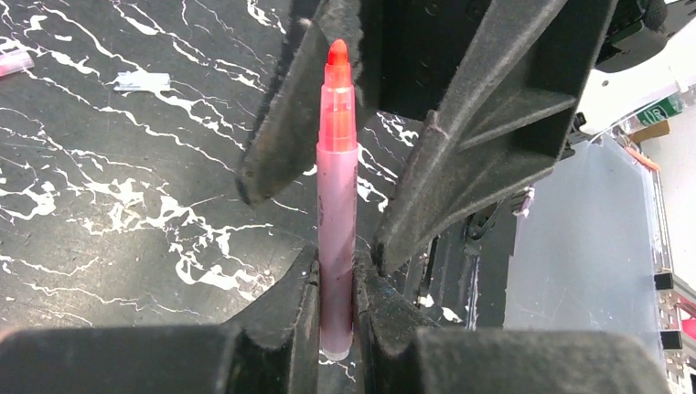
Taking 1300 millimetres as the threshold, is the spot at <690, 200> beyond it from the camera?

yes

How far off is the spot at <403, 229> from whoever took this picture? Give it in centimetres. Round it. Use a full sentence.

The spot at <403, 229> sits 9 centimetres from the camera.

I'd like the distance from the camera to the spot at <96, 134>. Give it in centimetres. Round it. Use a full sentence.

From the viewpoint of this photo, the spot at <96, 134> is 31 centimetres away.

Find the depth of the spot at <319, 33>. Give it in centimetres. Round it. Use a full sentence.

In camera coordinates, the spot at <319, 33> has a depth of 12 centimetres.

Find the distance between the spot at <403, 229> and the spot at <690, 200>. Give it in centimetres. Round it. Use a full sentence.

The direct distance between the spot at <403, 229> and the spot at <690, 200> works out to 277 centimetres.

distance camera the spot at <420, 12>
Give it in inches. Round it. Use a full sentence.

The spot at <420, 12> sits 6 inches from the camera.

